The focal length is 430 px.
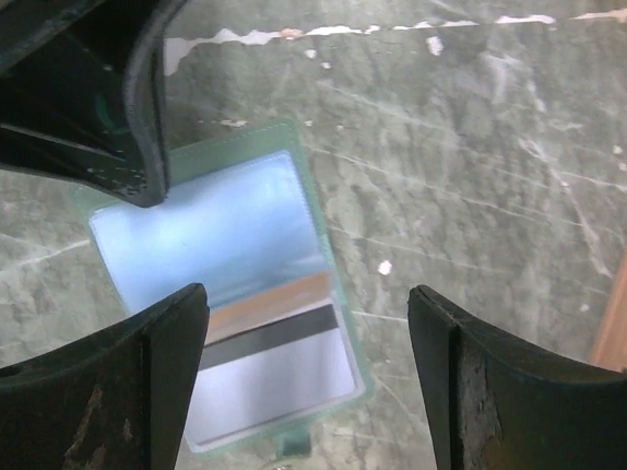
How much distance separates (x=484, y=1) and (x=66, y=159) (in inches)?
7.67

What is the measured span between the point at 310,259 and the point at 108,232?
0.095 metres

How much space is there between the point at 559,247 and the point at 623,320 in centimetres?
6.0

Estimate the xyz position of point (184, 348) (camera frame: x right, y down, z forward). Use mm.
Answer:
(-38, 33, 127)

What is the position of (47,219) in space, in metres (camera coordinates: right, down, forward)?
(-0.121, -0.007, 0.196)

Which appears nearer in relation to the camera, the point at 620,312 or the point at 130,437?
the point at 130,437

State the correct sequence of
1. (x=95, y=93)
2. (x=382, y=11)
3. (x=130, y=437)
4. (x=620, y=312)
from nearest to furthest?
1. (x=130, y=437)
2. (x=95, y=93)
3. (x=382, y=11)
4. (x=620, y=312)

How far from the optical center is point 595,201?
0.237 meters

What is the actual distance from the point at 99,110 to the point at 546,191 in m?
0.218

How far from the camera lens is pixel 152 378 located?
4.05 inches

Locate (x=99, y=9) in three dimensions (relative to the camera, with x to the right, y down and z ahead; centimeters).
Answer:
(-4.0, -4.2, 8.1)

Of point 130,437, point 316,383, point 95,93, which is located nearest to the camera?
point 130,437

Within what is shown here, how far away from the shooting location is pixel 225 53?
0.629ft

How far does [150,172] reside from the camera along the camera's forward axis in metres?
0.149

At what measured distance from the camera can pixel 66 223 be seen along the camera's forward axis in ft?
0.649

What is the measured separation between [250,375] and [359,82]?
0.503ft

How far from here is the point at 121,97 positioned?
10.4cm

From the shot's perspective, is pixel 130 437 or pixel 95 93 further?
pixel 95 93

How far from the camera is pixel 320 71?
0.654ft

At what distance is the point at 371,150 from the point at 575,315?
163 mm

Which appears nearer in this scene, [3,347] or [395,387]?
[3,347]

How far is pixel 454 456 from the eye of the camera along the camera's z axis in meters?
0.099

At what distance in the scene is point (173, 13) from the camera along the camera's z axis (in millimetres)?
79
